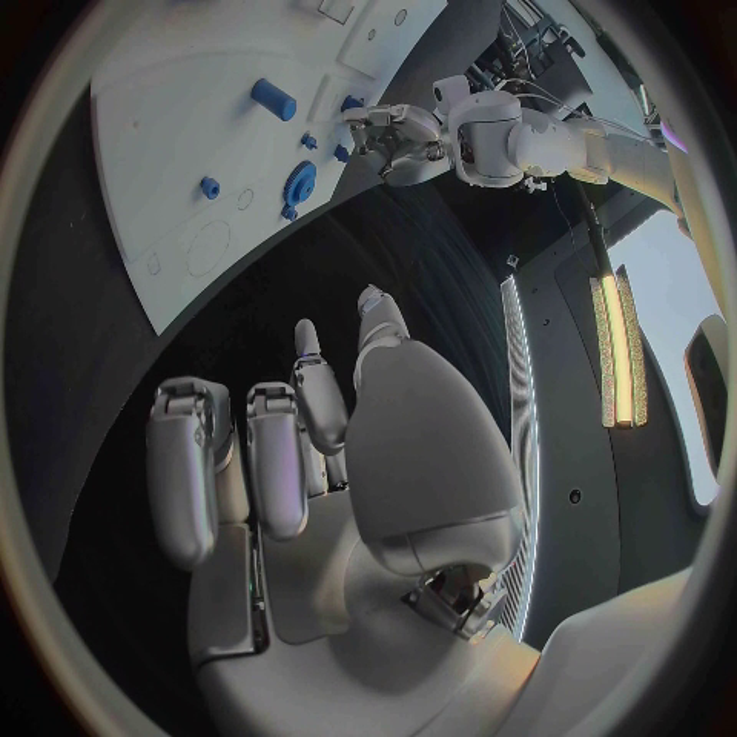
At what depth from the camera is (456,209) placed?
2.009 meters

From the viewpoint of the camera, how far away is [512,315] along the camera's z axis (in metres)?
1.853

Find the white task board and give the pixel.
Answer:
[171,109]

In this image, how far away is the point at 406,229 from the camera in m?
1.169

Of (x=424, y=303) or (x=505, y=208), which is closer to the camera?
(x=424, y=303)

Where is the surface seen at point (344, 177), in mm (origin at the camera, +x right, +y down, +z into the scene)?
(-39, -343, 391)

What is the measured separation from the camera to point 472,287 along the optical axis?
155.0 centimetres

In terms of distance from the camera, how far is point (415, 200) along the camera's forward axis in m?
1.461

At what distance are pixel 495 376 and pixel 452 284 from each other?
2.065ft

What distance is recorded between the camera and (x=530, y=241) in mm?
1801

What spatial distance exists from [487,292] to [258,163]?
2.154 meters

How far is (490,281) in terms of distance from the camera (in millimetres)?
2010

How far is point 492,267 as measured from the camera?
2193mm

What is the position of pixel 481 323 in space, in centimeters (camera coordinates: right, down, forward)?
(92.7, -28.0, 144.9)

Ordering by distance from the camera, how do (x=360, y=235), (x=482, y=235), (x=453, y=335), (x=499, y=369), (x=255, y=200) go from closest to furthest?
(x=255, y=200), (x=360, y=235), (x=453, y=335), (x=499, y=369), (x=482, y=235)

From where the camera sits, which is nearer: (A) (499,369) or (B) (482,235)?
(A) (499,369)

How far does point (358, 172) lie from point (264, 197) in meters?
0.320

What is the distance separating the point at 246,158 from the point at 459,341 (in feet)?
3.997
